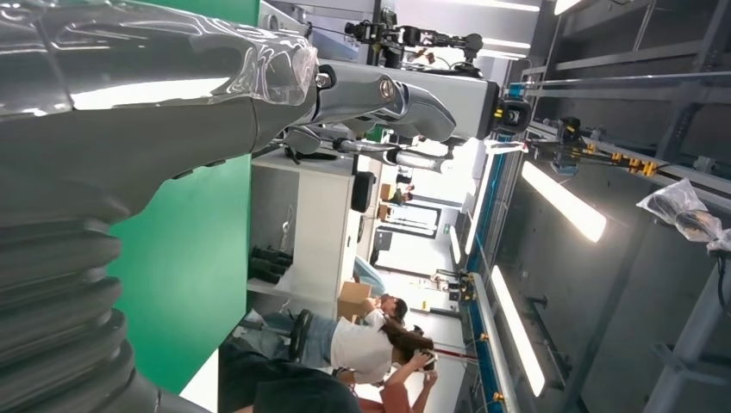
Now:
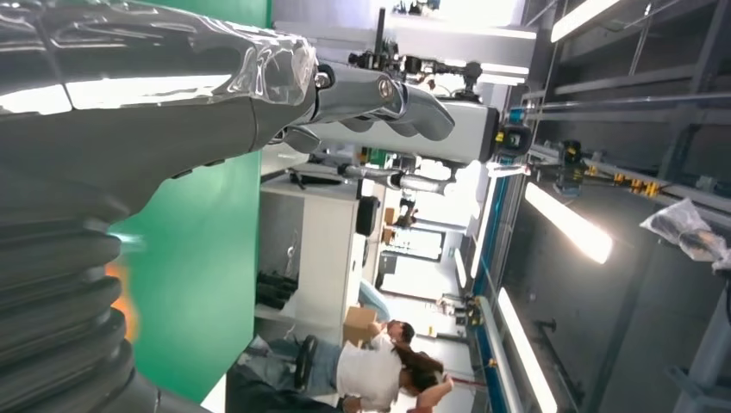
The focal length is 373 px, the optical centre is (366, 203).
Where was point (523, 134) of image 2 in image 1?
[523, 110]
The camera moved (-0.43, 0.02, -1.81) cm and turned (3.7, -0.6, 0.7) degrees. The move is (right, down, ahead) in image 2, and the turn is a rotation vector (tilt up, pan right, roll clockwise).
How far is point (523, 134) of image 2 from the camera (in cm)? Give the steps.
In image 1: (523, 110)
Lens distortion: small
Corrected for the turn = (523, 110) rotated by (-3.7, 0.6, -0.7) degrees = (524, 133)
Parallax in x = 524 - 523 = 1 px, too small to triangulate
Depth by eye: about 155.3 cm
